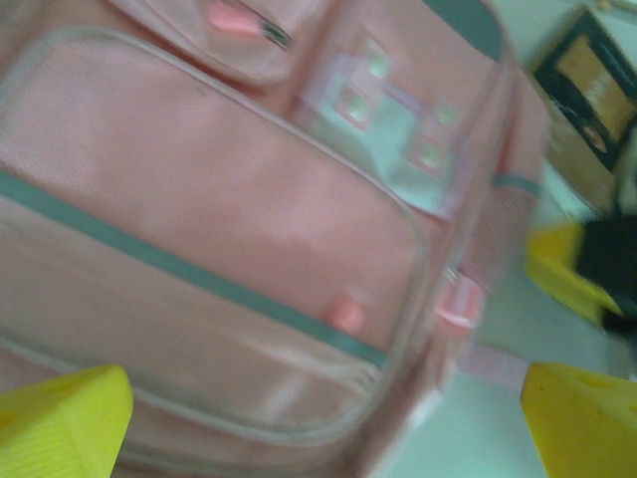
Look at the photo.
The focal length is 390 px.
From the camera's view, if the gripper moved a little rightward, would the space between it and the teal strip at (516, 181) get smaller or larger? smaller
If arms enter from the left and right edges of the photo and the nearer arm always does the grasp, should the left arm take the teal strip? no
